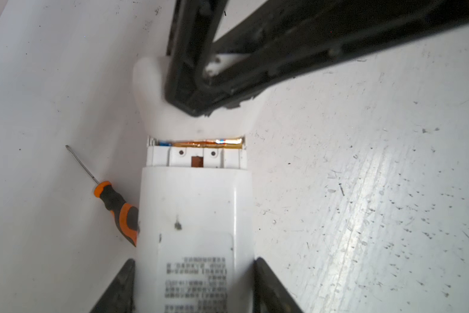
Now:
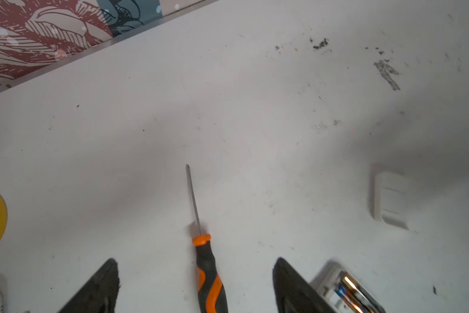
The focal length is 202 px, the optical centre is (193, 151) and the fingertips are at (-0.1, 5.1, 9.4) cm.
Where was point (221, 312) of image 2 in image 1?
[132, 225]
